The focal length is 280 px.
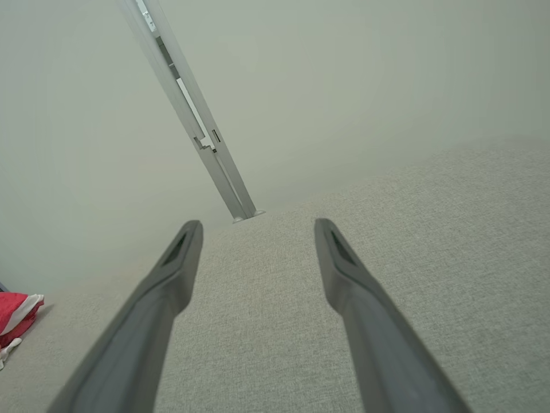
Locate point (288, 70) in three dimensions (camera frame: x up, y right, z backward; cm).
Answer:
(31.3, 3.1, -65.8)

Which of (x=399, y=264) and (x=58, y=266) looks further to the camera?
(x=58, y=266)

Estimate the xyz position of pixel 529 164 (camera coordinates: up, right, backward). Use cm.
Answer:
(5.0, 30.4, -35.8)

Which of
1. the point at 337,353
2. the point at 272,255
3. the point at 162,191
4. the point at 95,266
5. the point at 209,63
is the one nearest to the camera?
the point at 337,353

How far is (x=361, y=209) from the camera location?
1.304ft

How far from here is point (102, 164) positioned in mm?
755

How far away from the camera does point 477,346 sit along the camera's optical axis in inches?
8.06

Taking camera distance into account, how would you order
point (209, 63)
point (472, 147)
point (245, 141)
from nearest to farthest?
1. point (472, 147)
2. point (209, 63)
3. point (245, 141)

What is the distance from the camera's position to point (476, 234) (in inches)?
11.33

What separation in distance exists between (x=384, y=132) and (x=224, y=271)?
55.2cm

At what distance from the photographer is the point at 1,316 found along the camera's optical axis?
418 mm

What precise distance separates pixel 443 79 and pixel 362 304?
2.504ft

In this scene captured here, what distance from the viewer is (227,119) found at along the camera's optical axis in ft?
2.315

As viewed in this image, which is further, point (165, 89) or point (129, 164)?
point (129, 164)

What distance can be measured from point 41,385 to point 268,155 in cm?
62.3

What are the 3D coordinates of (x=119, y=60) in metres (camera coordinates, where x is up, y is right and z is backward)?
(0.351, -0.371, -0.640)

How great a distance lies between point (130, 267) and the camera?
0.520 m

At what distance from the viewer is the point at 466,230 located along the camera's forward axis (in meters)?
0.298

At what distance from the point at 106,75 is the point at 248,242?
1.896ft

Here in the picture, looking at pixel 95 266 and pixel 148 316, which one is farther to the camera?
pixel 95 266

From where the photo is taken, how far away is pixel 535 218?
0.281m

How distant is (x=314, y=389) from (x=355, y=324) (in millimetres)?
177

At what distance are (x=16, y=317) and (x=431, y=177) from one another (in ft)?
2.294
